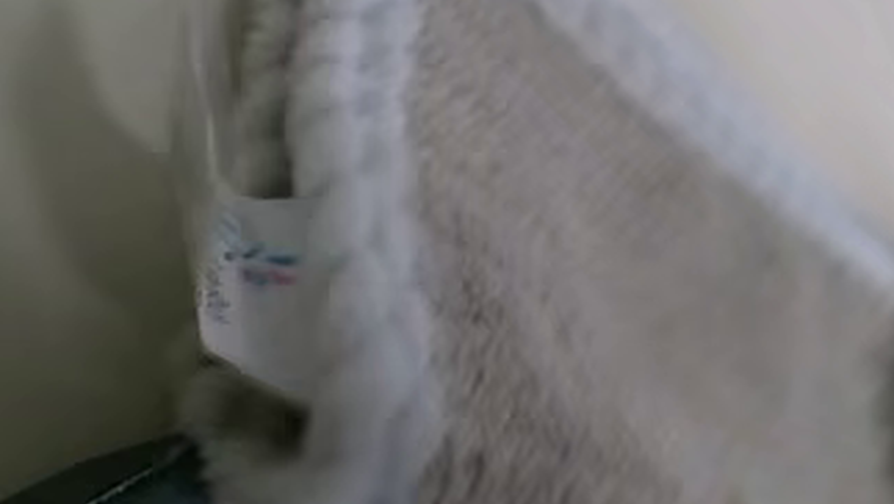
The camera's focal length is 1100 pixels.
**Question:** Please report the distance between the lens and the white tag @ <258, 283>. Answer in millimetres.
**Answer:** 90mm

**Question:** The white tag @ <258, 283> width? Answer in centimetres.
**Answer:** 1.0cm

